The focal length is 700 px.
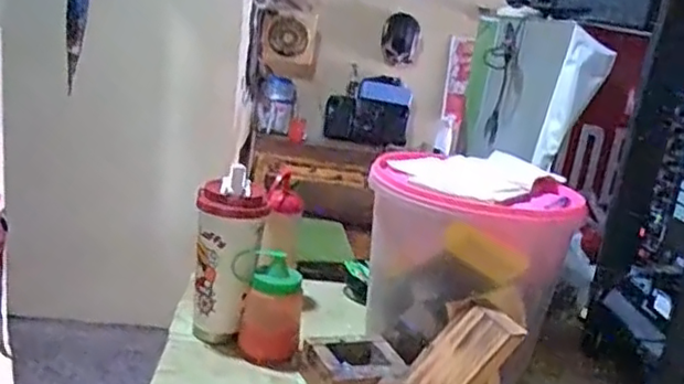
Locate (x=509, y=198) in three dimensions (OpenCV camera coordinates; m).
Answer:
(0.193, 0.007, 0.805)

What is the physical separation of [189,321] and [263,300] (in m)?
0.138

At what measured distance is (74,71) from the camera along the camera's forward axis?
2696 millimetres

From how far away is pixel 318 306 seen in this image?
1.012m

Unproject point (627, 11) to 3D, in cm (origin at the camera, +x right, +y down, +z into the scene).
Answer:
(52.5, -33.2, 128.5)

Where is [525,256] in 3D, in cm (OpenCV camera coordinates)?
(20.5, 7.2, 77.7)

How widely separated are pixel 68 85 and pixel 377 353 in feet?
7.527

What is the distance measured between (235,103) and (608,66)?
1.859 meters

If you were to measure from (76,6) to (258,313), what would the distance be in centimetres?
221.8

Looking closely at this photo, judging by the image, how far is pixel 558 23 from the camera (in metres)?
1.376

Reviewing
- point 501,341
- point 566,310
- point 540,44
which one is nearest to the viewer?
point 501,341

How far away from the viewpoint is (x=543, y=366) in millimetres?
906

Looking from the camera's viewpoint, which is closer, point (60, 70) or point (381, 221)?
point (381, 221)

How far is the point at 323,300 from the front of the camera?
1.032 m

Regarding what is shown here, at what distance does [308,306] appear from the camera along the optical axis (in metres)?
1.012

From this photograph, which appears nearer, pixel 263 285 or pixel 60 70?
pixel 263 285

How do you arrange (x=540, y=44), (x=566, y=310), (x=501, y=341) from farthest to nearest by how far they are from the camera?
(x=540, y=44) > (x=566, y=310) > (x=501, y=341)

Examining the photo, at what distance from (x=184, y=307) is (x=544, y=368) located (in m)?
0.476

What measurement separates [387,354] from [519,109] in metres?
0.796

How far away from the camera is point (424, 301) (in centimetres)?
81.3

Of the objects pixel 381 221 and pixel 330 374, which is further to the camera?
pixel 381 221

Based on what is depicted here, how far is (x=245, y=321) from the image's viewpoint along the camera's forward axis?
2.724 ft

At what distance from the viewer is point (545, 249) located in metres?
0.787
